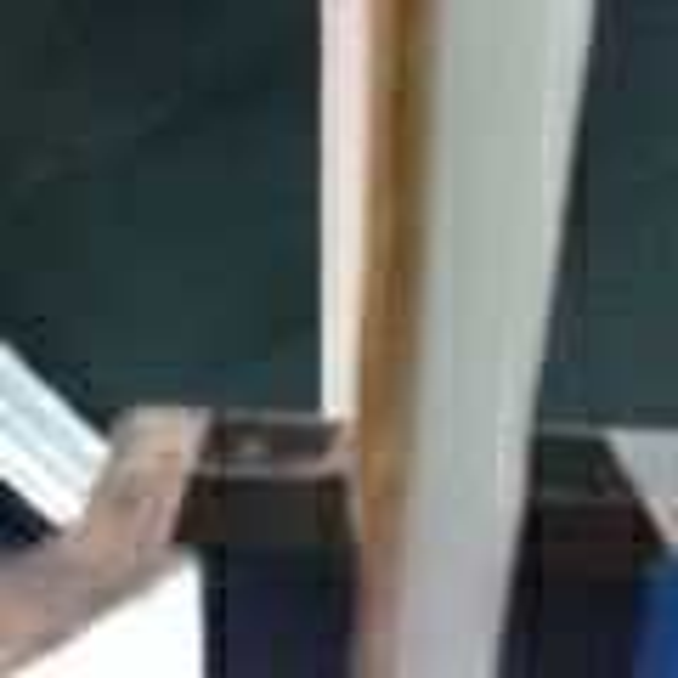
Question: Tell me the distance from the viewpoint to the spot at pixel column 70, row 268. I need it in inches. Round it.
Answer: Its depth is about 25 inches.

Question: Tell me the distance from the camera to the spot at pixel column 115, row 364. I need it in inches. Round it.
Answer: Roughly 27 inches.

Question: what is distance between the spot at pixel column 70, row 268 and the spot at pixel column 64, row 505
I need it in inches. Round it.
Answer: 8 inches or so.

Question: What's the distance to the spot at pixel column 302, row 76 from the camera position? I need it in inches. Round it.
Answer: 21 inches.

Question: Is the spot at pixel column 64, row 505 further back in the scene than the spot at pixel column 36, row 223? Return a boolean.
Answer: False

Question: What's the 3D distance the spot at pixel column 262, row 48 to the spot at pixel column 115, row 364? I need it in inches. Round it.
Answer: About 11 inches apart.

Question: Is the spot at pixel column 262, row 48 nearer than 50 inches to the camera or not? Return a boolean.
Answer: True

